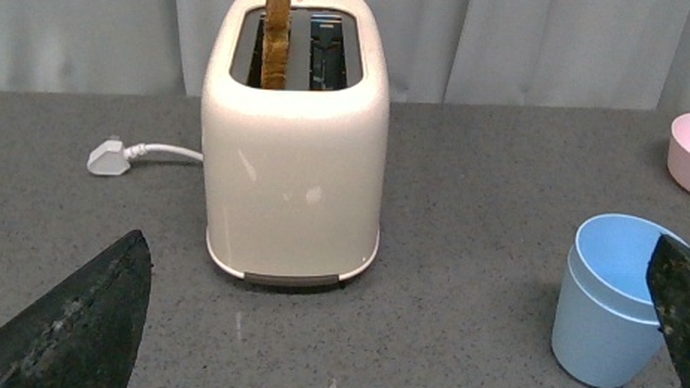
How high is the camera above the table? 13.7 inches
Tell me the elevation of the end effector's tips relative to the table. 10.9 inches
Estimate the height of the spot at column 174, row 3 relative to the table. 4.2 inches
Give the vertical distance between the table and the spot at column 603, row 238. 3.2 inches
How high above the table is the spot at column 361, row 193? 3.7 inches
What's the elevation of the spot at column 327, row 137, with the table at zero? 5.6 inches
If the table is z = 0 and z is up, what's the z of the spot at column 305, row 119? 6.1 inches
